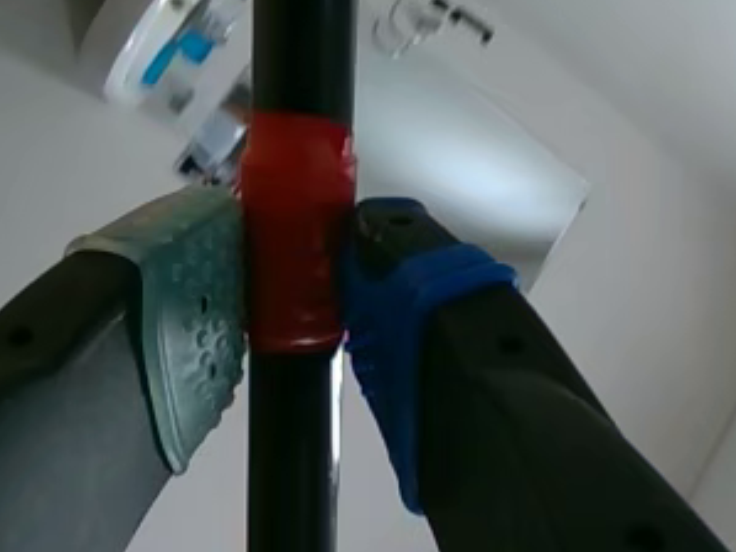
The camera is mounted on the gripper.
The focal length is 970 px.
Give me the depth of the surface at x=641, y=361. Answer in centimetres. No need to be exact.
269 cm

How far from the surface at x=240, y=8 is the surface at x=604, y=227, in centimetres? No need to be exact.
114 cm

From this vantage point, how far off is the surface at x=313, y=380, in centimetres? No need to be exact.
13 cm

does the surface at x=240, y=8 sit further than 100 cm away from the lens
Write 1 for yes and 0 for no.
1

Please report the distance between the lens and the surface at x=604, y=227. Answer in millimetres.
2635 mm

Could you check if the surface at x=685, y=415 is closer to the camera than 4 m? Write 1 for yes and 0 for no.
1

